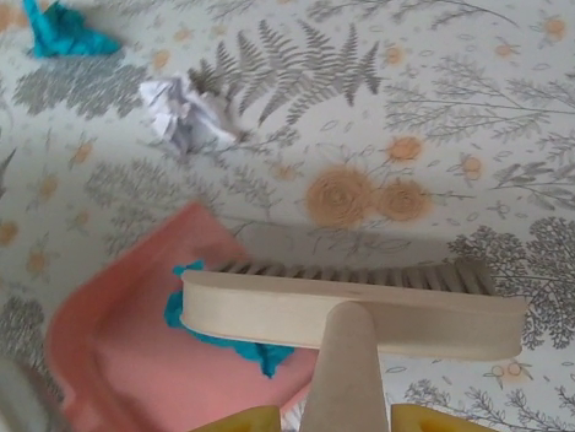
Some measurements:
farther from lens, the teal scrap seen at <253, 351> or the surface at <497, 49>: the surface at <497, 49>
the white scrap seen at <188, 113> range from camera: 33 cm
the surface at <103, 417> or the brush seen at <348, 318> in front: the brush seen at <348, 318>
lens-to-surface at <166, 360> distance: 29 cm
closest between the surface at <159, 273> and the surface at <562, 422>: the surface at <562, 422>
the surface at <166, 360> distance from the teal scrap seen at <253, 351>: 6 cm
